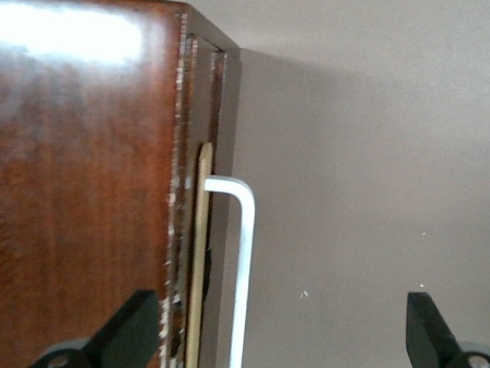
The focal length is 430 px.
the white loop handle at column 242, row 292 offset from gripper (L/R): left: 32 millimeters
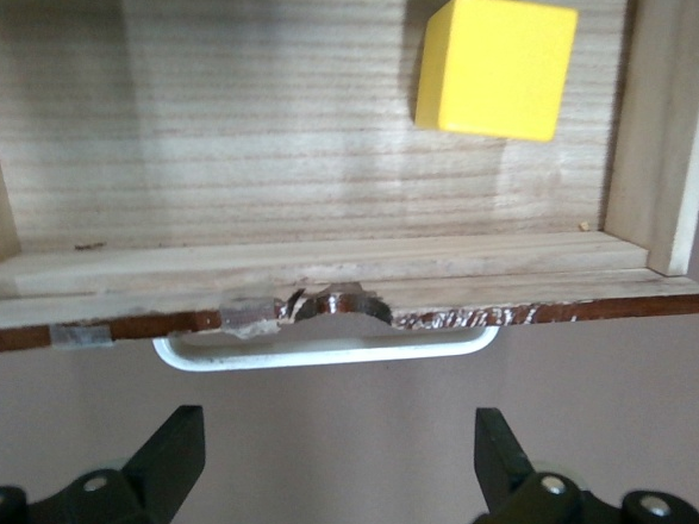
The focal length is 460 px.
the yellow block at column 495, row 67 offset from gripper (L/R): right: 59 millimeters
